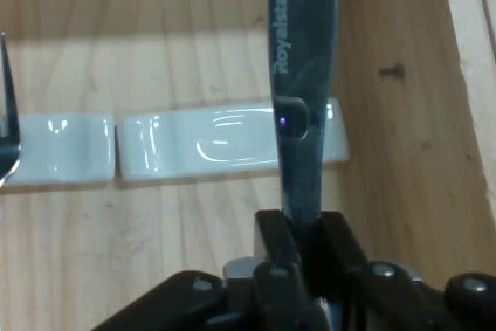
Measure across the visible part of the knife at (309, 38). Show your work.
Physical size ≈ 1.5 cm
Edges: (268, 39), (335, 38)
Size in pixels = √((335 - 268)² + (39 - 38)²) = 67 px
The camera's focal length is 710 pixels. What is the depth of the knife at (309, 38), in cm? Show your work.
Distance from the camera = focal length × physical size / size in pixels = 710 × 1.5 / 67 = 15.9 cm
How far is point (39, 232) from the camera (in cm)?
33.8
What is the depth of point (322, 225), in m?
0.168
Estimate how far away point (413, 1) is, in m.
0.323
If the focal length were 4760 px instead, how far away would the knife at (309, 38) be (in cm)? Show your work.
Distance from the camera = focal length × physical size / size in pixels = 4760 × 1.5 / 67 = 106.6 cm
